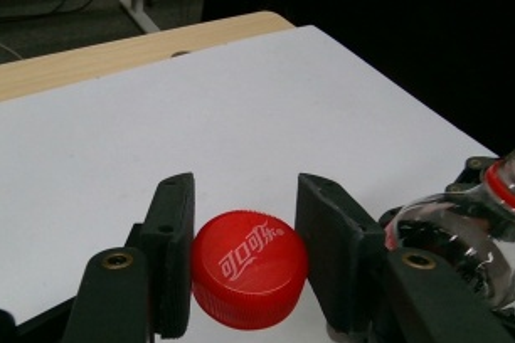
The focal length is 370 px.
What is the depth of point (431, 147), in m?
0.483
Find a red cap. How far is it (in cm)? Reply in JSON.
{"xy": [249, 268], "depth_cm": 9.1}
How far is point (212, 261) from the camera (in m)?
0.092
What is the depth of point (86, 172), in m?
0.361
